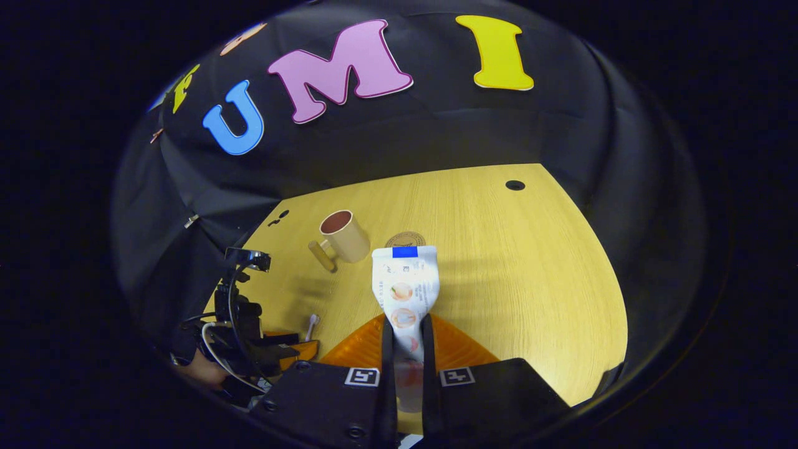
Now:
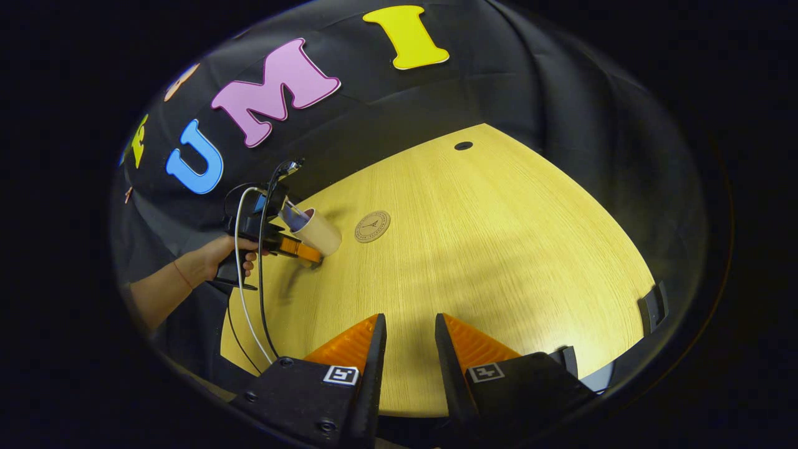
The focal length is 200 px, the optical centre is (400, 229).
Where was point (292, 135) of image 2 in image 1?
[344, 122]
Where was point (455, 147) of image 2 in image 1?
[506, 184]
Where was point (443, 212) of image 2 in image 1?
[478, 255]
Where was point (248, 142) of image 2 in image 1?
[296, 117]
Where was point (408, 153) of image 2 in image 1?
[456, 173]
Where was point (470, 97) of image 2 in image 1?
[536, 134]
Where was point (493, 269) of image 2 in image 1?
[506, 328]
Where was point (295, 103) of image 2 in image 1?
[358, 91]
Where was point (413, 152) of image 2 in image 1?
[462, 173]
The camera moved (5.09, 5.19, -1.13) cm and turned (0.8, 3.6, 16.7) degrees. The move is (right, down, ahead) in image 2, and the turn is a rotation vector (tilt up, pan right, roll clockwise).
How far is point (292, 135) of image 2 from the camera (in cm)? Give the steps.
In image 1: (344, 122)
Lens distortion: too large to triangulate
Depth: about 48.4 cm
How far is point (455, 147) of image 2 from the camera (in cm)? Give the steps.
In image 1: (506, 184)
Lens distortion: too large to triangulate
Depth: about 50.7 cm
